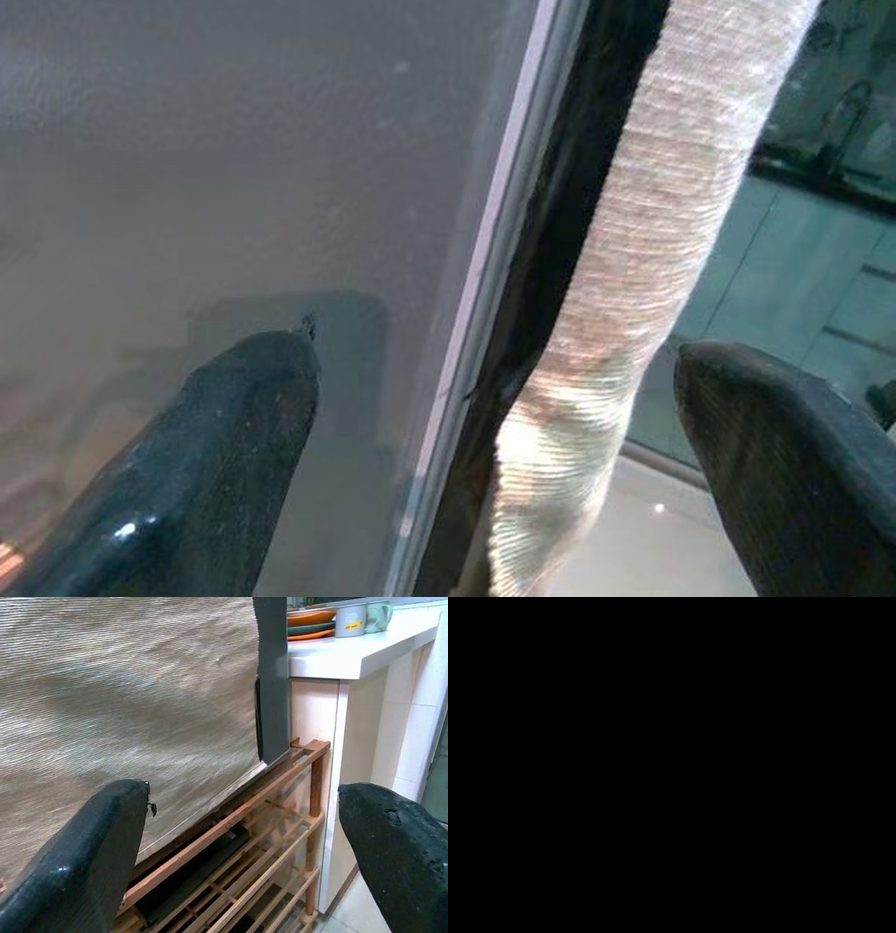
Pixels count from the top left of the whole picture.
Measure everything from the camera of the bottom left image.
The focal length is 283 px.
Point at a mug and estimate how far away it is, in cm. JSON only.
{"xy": [350, 619], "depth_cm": 82.3}
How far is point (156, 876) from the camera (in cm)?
31.3
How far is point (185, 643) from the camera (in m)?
0.277
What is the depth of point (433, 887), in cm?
5.9
